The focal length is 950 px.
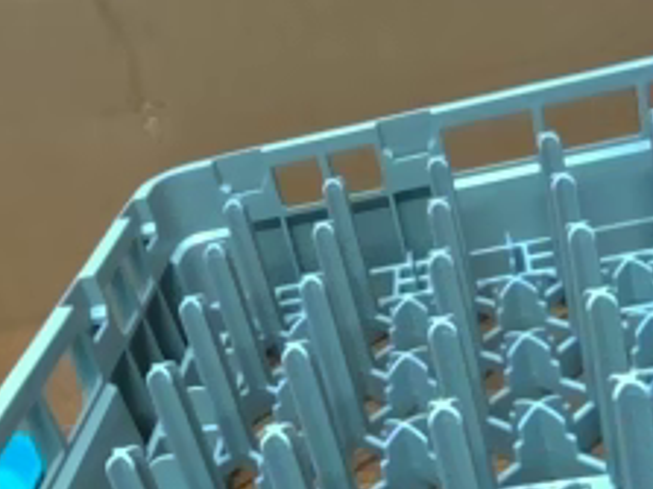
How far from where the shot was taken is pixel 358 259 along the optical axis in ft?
1.71

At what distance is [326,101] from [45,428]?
0.977 ft

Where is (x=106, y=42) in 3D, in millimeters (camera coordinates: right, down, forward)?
(-134, -122, 575)

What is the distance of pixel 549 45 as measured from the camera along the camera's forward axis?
1.851 ft

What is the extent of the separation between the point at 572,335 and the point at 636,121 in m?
0.15

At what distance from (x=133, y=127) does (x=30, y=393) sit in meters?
0.28

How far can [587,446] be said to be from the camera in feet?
1.26

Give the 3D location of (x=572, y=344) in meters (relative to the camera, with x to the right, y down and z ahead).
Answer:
(0.110, 0.045, 0.435)

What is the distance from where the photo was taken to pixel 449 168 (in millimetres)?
506

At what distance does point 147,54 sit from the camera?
578 mm

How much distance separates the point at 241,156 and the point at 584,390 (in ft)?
0.74

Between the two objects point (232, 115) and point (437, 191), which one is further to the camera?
point (232, 115)

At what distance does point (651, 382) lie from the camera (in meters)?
0.40

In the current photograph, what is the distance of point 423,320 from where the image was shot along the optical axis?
1.562 ft

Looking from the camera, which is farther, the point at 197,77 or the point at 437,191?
the point at 197,77

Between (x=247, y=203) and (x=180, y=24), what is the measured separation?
12.3cm

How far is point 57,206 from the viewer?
622 millimetres

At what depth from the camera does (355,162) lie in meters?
0.54

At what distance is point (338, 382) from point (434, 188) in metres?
0.14

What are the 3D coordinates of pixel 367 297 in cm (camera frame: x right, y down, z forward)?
(2.1, 2.9, 51.1)

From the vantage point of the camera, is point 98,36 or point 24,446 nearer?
point 24,446
